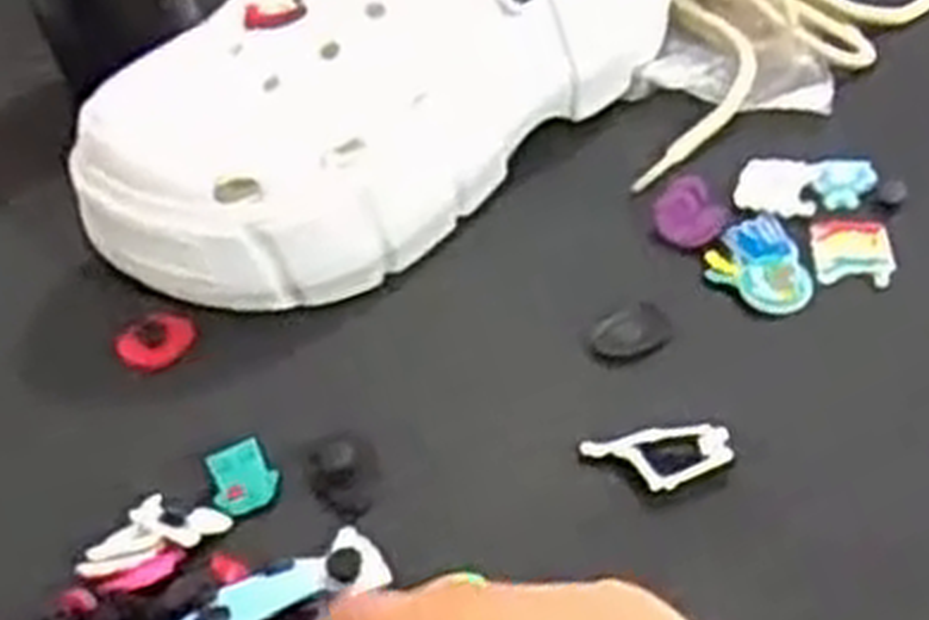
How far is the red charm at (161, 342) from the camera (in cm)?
54.1
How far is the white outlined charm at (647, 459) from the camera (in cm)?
47.9
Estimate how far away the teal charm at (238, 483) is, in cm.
48.8
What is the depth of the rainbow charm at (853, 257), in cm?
54.4
